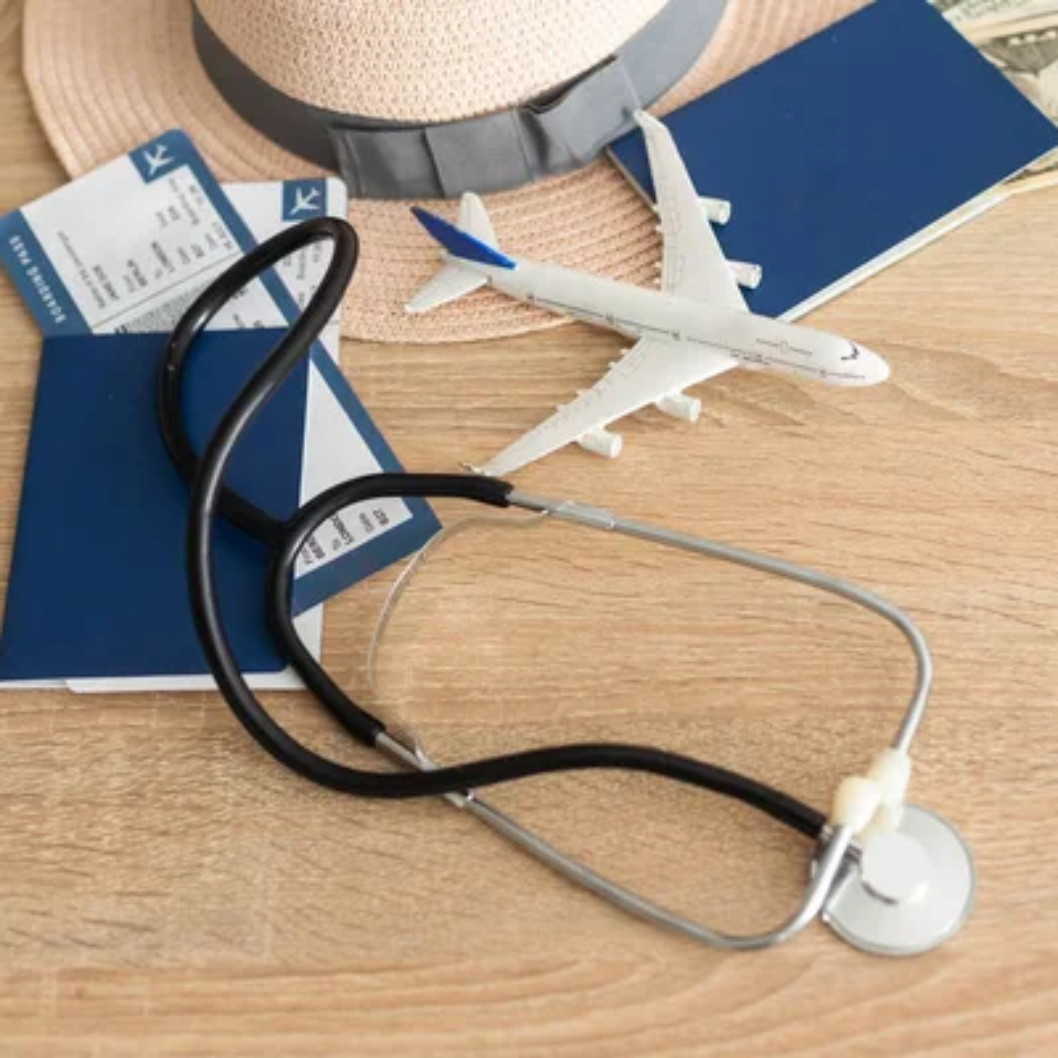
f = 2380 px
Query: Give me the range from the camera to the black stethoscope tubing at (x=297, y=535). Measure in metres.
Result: Around 0.675 m
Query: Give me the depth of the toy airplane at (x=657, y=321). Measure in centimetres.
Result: Around 72.1 cm
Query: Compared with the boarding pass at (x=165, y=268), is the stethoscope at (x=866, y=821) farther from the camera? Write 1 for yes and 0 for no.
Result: 0
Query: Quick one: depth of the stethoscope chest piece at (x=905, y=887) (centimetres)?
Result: Around 63.8 cm
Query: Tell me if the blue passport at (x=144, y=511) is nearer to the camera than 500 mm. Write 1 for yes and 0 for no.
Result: 0
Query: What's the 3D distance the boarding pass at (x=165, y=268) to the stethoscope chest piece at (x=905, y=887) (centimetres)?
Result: Around 31.3 cm
